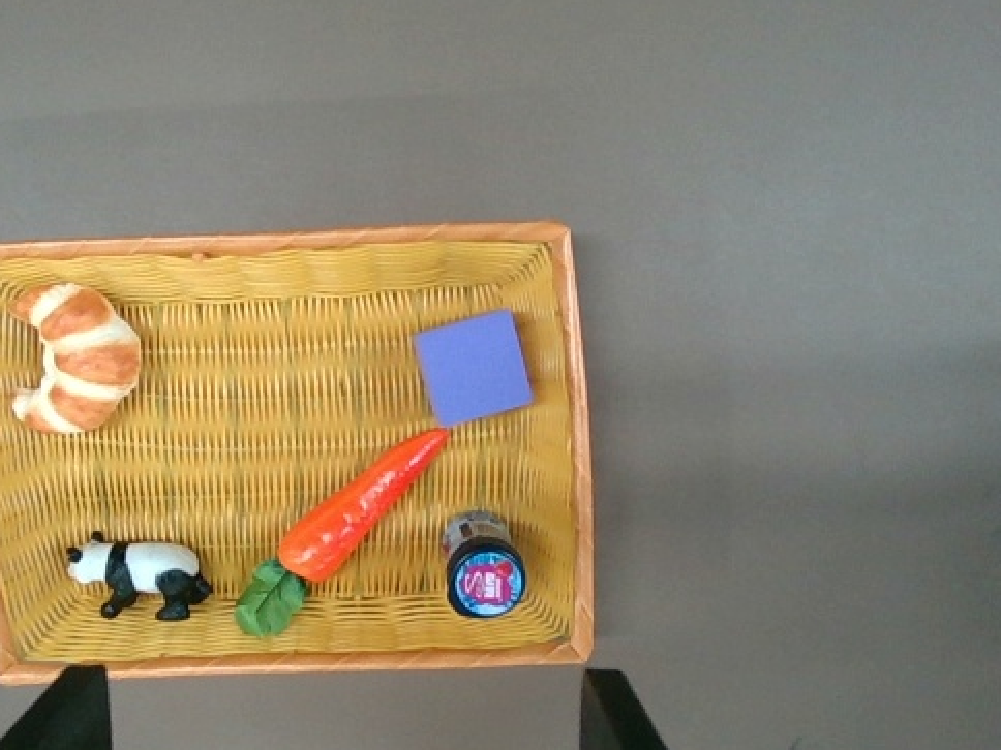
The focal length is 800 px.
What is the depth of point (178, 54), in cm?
53.9
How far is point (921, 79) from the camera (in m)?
0.54
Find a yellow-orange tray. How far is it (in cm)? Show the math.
Location: (555, 282)
Opposite edges: (258, 237), (277, 670)
Size in pixels = sqrt((277 - 258)^2 + (670 - 237)^2) = 433 px
Real size ≈ 27.6 cm
Distance from the camera = focal length * real size / size in pixels = 800 * 27.6 / 433 = 51.0 cm
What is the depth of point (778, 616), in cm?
58.7
